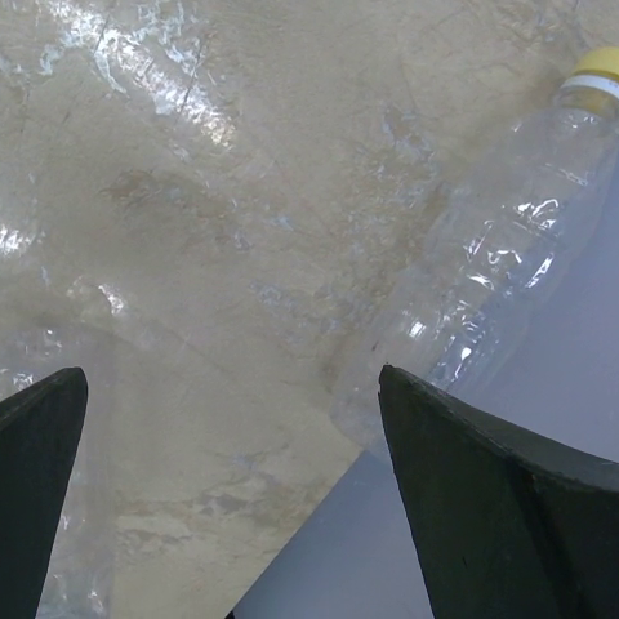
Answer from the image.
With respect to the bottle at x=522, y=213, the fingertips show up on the left side of the frame.
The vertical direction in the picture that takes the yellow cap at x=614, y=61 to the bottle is down.
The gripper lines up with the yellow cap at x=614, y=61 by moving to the right.
